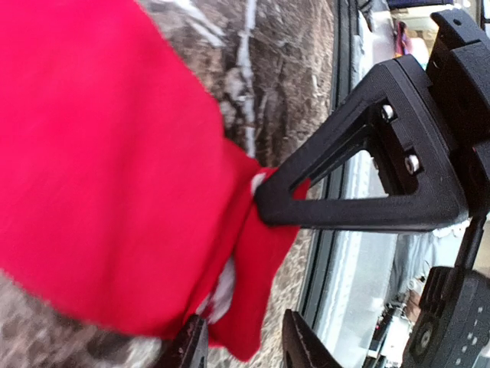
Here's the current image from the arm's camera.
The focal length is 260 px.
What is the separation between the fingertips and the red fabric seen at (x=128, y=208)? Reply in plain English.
The distance separating the red fabric from the fingertips is 0.060 m.
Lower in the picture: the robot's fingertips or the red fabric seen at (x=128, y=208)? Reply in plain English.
In the picture, the robot's fingertips appear lower than the red fabric seen at (x=128, y=208).
